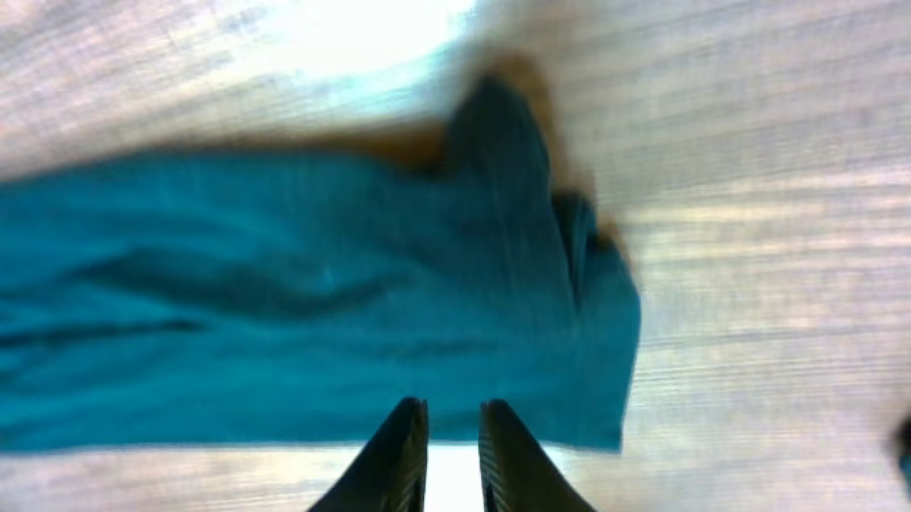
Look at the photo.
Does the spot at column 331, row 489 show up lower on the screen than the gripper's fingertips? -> yes
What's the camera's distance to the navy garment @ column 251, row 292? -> 21.2 cm
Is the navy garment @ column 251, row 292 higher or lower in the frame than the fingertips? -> higher
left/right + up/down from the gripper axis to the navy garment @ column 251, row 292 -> 9.3 cm to the left; 3.3 cm down
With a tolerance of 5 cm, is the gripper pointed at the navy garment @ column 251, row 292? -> no
